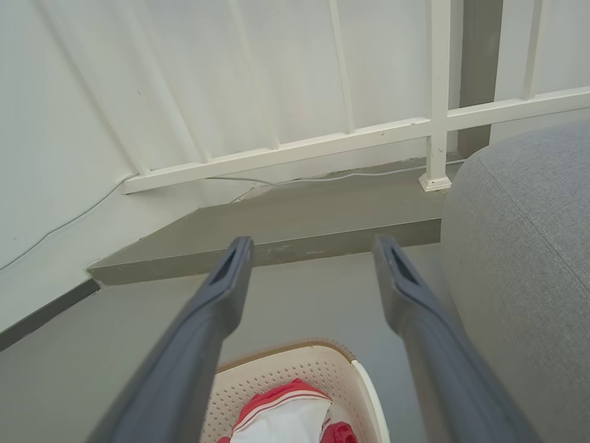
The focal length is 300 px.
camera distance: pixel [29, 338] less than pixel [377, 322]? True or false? false
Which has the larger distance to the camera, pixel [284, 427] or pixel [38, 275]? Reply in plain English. It would be pixel [38, 275].
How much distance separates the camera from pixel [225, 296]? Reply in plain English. Around 8.2 cm.
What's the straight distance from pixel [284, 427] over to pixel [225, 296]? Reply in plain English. Approximately 40.1 cm.
